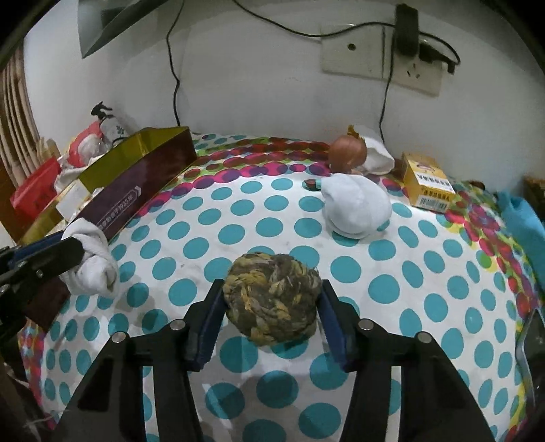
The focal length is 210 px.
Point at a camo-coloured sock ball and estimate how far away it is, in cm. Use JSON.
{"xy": [271, 303], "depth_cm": 9.4}
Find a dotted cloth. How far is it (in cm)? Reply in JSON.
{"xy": [238, 211], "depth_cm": 20.7}
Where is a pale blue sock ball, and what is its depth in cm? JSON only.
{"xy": [356, 211], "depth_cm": 14.9}
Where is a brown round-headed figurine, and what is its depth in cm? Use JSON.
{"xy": [347, 151], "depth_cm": 18.3}
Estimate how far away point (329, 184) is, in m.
0.16
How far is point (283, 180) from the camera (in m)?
0.24
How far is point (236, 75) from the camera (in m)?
0.28
